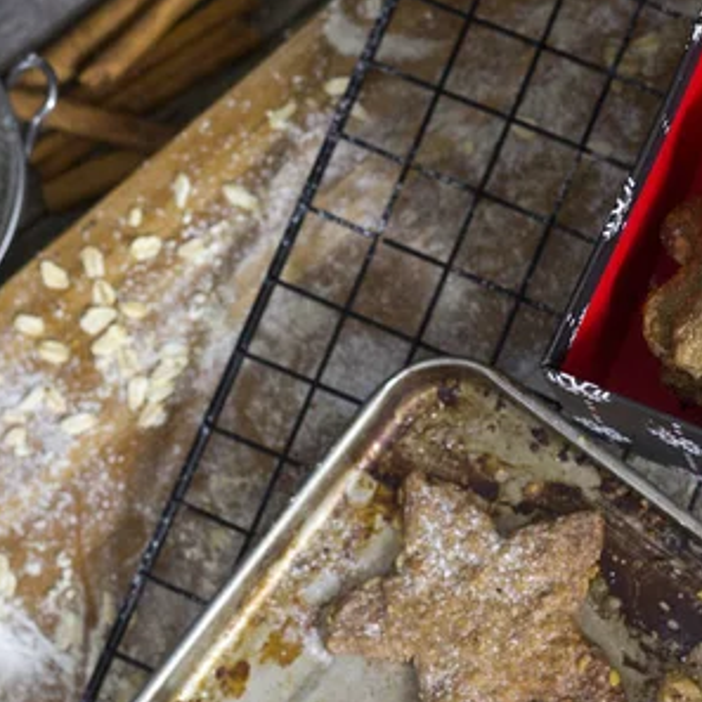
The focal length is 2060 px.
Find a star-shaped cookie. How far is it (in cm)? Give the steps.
Location: (483, 615)
Edge pixels: (395, 570), (620, 691)
Span in the image = √((620 − 395)² + (691 − 570)²) = 255 px
Physical span ≈ 6.9 cm
Distance = focal length × physical span ÷ span in the image = 2060 × 6.9 ÷ 255 = 55.7 cm
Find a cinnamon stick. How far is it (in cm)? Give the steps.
Location: (154, 88)
Edge pixels: (31, 164), (251, 27)
Span in the image = √((251 − 31)² + (164 − 27)²) = 259 px
Physical span ≈ 8.1 cm
Distance = focal length × physical span ÷ span in the image = 2060 × 8.1 ÷ 259 = 64.4 cm
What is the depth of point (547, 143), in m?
0.59
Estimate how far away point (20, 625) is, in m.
0.60
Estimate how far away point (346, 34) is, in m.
0.61
